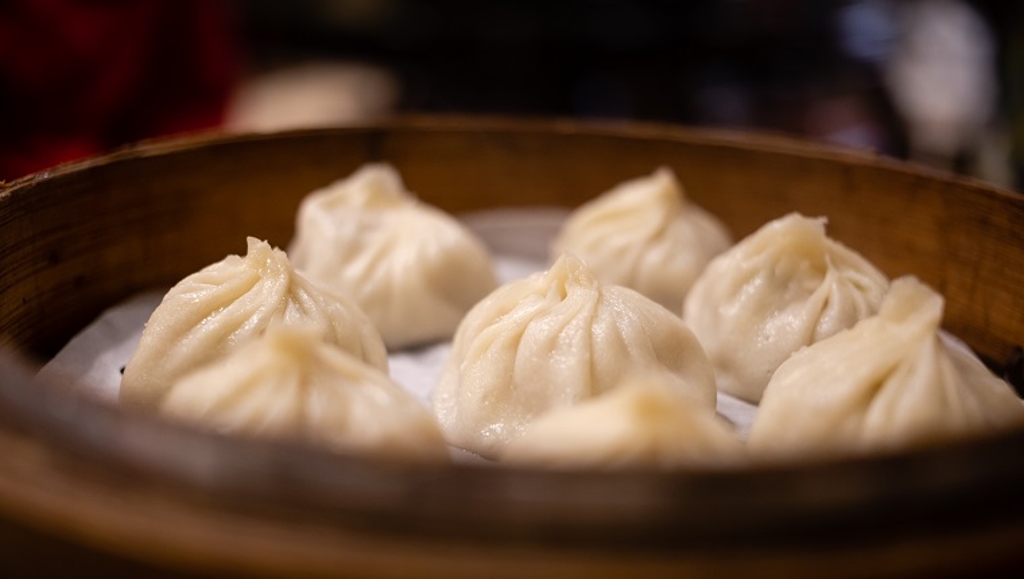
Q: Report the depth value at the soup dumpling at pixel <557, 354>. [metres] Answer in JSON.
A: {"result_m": 0.273}
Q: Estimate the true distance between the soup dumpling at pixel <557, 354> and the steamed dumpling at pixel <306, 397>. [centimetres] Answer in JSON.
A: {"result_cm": 5.8}
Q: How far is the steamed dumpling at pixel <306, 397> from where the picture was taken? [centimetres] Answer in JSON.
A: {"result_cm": 23.6}
